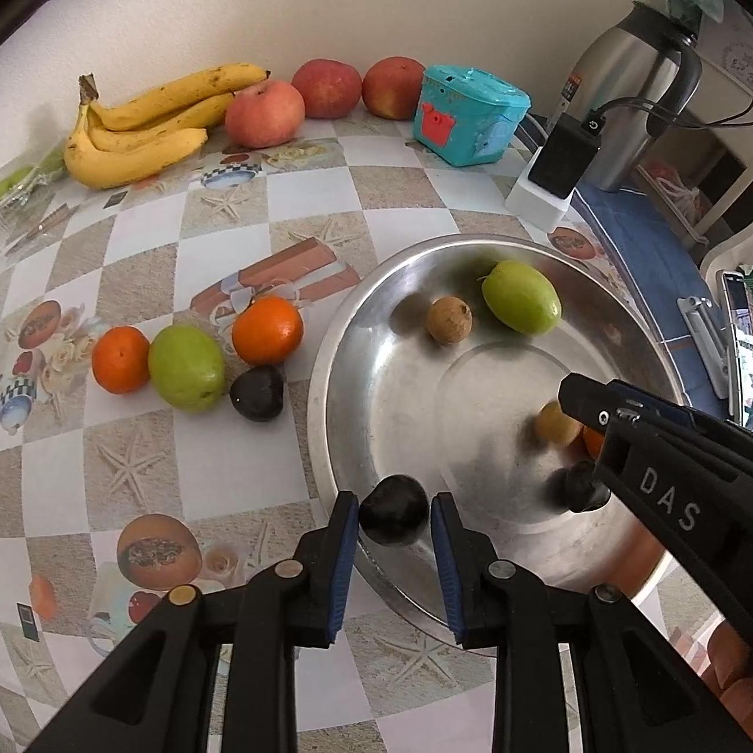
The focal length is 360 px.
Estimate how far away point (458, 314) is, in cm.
18.2
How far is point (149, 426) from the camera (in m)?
0.16
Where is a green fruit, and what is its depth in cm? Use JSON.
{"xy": [186, 366], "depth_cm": 14.1}
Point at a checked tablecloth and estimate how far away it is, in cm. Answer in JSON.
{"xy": [95, 452], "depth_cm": 14.9}
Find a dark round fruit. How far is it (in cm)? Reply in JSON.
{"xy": [394, 510], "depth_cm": 11.5}
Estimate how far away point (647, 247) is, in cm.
28.7
